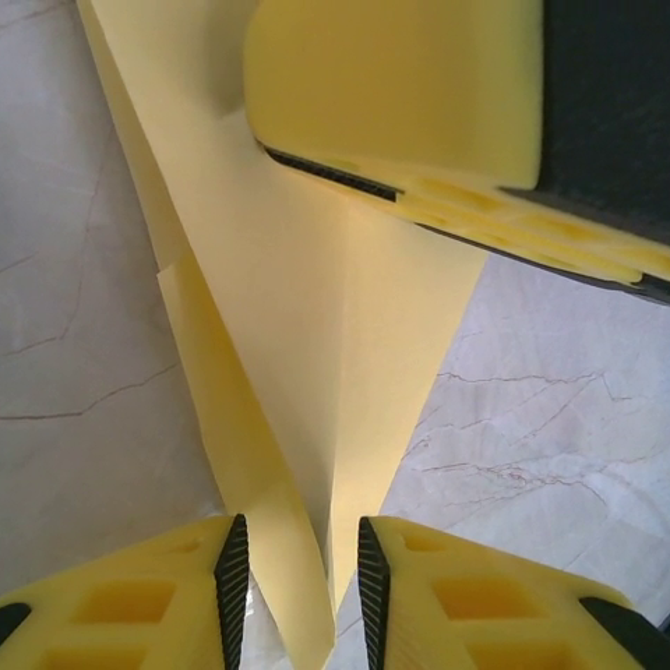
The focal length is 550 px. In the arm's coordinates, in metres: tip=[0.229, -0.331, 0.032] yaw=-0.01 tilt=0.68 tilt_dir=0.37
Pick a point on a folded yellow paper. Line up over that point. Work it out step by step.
Folded yellow paper: pixel (306, 349)
Where the gripper would land: (259, 511)
Offset right in the image ≈ 0.011 m
Offset up in the image ≈ 0.030 m
Image right, in the arm's axes = (cos(yaw), sin(yaw)) = (cos(-0.01), sin(-0.01)) = (1.000, -0.010)
Image up, in the arm's axes = (-sin(yaw), cos(yaw)) = (0.010, 1.000)
Move = offset right · image right + offset up · image up = 0.011 · (1.000, -0.010) + 0.030 · (0.010, 1.000) = (0.011, 0.030) m
New position = tip + move = (0.229, -0.331) + (0.011, 0.030) = (0.240, -0.301) m
Length of the move = √(0.011² + 0.030²) = 0.032 m
Lined up to begin with (within 0.02 m)? 0.032 ≥ 0.02, so no
